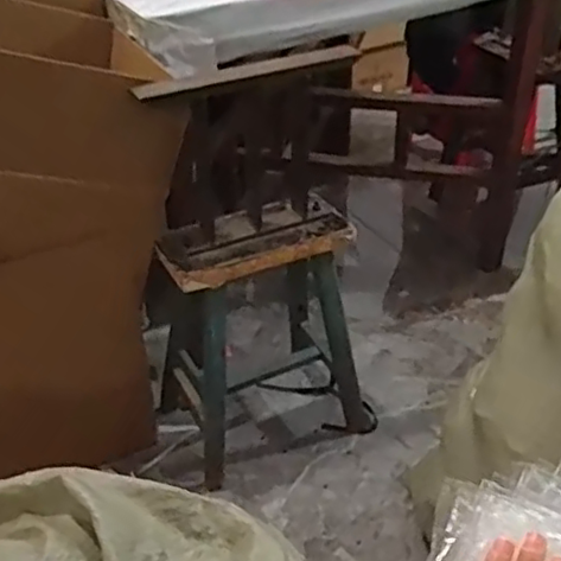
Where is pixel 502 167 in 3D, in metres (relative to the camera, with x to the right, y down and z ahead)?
(0.610, -0.306, 2.110)

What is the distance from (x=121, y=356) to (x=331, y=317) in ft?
1.457

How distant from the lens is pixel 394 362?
1945 millimetres

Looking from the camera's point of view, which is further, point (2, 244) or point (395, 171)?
point (395, 171)

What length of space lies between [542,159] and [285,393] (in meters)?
1.298

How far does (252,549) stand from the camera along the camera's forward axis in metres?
0.796

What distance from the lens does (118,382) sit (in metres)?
1.565

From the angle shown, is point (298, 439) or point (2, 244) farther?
point (298, 439)

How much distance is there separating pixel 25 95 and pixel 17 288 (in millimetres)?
363

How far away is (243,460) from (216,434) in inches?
5.13

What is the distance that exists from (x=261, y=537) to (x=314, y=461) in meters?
0.801

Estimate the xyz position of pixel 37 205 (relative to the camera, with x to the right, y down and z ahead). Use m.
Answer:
(-0.421, -0.127, 1.284)

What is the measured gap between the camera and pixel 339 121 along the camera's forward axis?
2.839m

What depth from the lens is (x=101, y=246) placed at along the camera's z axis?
1.378 meters

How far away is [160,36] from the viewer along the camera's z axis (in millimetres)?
1444

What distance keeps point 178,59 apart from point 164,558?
1017 millimetres

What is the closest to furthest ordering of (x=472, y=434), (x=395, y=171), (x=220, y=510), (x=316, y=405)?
(x=220, y=510) → (x=472, y=434) → (x=316, y=405) → (x=395, y=171)

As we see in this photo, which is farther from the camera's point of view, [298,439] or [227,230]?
[298,439]

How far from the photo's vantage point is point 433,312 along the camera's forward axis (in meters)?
2.127

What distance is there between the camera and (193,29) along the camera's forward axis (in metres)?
1.499

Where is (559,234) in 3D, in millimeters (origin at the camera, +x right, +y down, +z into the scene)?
(388, -62, 1062)

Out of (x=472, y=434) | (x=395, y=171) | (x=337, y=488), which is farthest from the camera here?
(x=395, y=171)

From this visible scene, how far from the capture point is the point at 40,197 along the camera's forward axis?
1.277 meters
